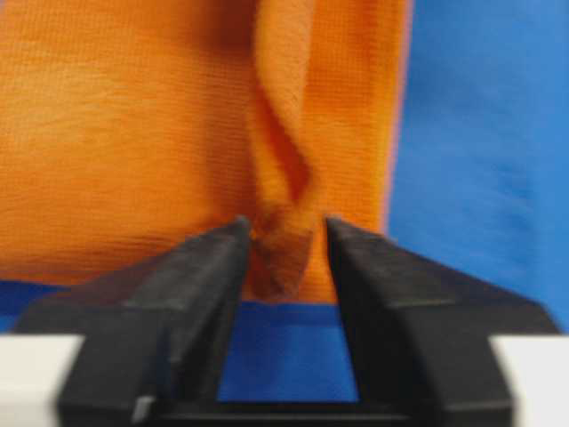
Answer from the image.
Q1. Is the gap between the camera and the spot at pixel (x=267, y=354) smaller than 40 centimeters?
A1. Yep.

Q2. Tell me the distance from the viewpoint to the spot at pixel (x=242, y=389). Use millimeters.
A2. 178

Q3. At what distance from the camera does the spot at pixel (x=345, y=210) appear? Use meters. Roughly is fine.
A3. 0.19

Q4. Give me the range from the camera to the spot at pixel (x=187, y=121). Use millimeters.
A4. 186

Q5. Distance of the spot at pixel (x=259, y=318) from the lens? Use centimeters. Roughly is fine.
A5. 18

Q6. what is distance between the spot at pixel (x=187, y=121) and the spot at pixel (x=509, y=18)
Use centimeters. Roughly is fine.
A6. 13

